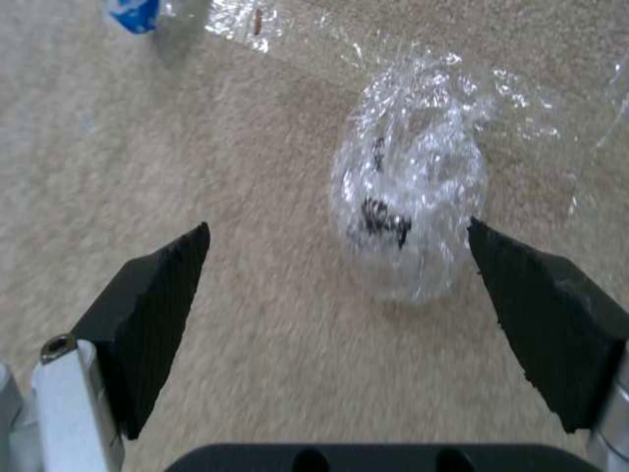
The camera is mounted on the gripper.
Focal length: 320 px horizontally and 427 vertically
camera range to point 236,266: 22.8 cm
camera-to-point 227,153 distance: 24.5 cm
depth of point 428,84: 21.5 cm
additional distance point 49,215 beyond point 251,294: 5.5 cm
